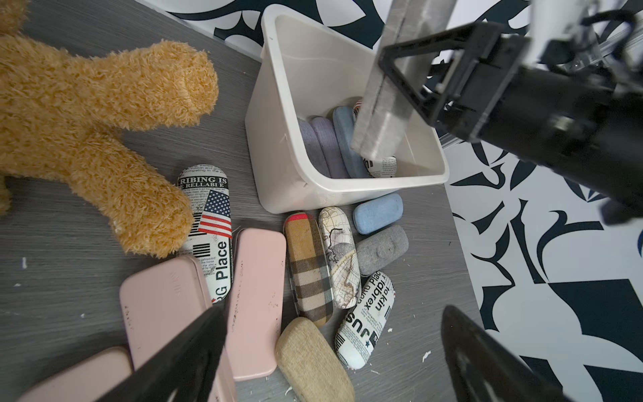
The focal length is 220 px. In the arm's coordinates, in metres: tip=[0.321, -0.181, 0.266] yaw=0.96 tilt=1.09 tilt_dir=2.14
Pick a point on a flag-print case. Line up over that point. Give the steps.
Flag-print case: at (202, 182)
Going straight down, the gripper lands at: (209, 321)
Offset right in the picture ≈ -0.049 m
Offset up in the picture ≈ 0.149 m
Picture right, in the arm's axes = (cos(yaw), sin(yaw)) = (cos(0.96), sin(0.96)) = (0.574, 0.819)
Picture up, in the arm's axes = (-sin(yaw), cos(yaw)) = (-0.819, 0.574)
Move = offset right × picture right + offset up × picture up = -0.049 × (0.574, 0.819) + 0.149 × (-0.819, 0.574) = (-0.150, 0.045) m
Target = tip + move = (0.321, -0.181) + (-0.150, 0.045) = (0.171, -0.136) m
Length of the move = √((-0.150)² + 0.045²) = 0.157 m
Lined up already (within 0.02 m)? 0.157 ≥ 0.02, so no
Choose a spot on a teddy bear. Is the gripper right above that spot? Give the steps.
Teddy bear: at (70, 99)
Going straight down, the gripper lands at: (209, 321)
Offset right in the picture ≈ -0.168 m
Offset up in the picture ≈ 0.165 m
Picture right, in the arm's axes = (cos(yaw), sin(yaw)) = (cos(0.96), sin(0.96)) = (0.574, 0.819)
Picture up, in the arm's axes = (-sin(yaw), cos(yaw)) = (-0.819, 0.574)
Move = offset right × picture right + offset up × picture up = -0.168 × (0.574, 0.819) + 0.165 × (-0.819, 0.574) = (-0.232, -0.043) m
Target = tip + move = (0.321, -0.181) + (-0.232, -0.043) = (0.089, -0.224) m
Length of the move = √((-0.232)² + (-0.043)²) = 0.236 m
Lined up (within 0.02 m)? 0.236 ≥ 0.02, so no
